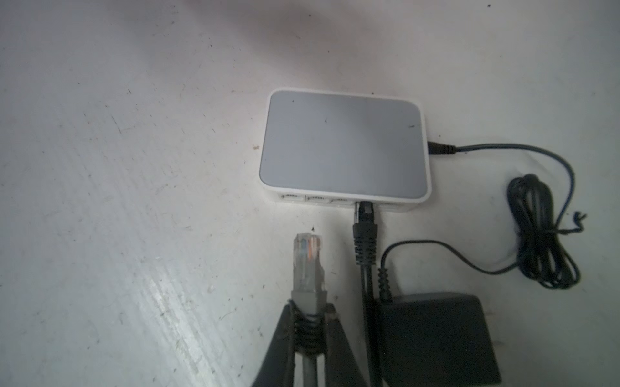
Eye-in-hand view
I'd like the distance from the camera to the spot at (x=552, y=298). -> Roughly 13.2 centimeters
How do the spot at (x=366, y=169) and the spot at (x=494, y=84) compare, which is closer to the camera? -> The spot at (x=366, y=169)
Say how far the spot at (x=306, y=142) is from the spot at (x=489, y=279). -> Roughly 13.8 centimeters
